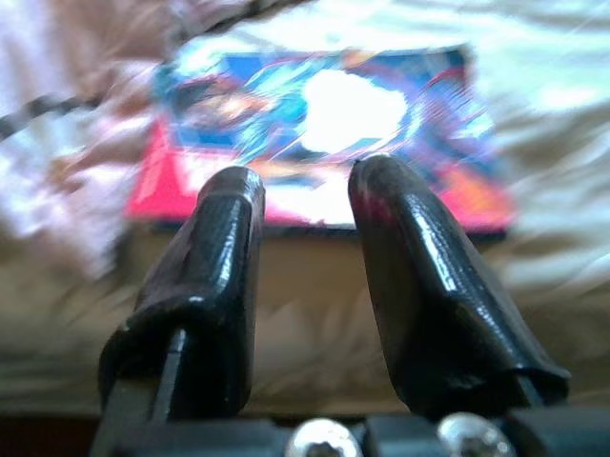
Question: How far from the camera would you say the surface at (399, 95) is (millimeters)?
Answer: That's 235 mm.

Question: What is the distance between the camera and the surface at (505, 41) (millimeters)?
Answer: Close to 266 mm.

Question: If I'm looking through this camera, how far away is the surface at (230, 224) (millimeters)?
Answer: Its depth is about 67 mm.

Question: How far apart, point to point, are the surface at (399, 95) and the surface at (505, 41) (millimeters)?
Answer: It's about 100 mm.

